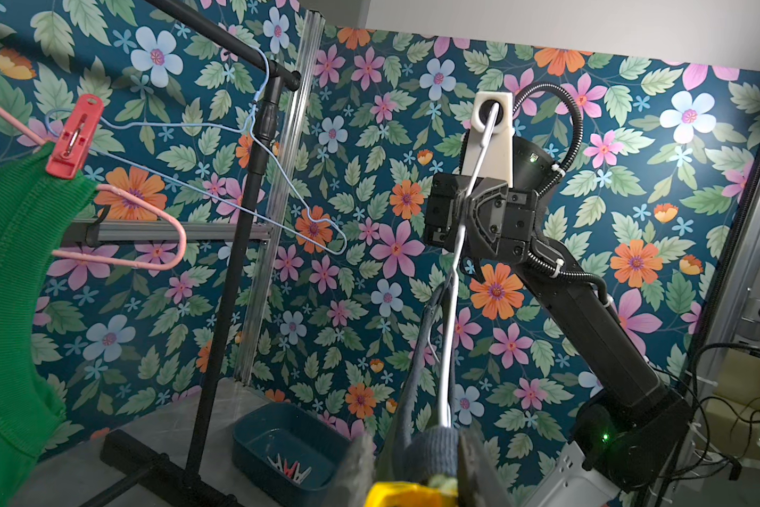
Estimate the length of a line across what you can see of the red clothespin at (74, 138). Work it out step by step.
Physical size ≈ 5.7 cm
Edges: (59, 178), (93, 95)
Size in pixels = √((93 − 59)² + (178 − 95)²) = 90 px
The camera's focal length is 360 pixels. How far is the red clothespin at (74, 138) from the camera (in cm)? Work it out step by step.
Depth = focal length × physical size ÷ size in pixels = 360 × 5.7 ÷ 90 = 22.8 cm
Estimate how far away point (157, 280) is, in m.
0.75
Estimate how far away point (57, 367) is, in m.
0.62
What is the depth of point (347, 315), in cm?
94.0
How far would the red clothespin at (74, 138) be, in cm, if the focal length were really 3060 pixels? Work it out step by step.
Depth = focal length × physical size ÷ size in pixels = 3060 × 5.7 ÷ 90 = 193.8 cm
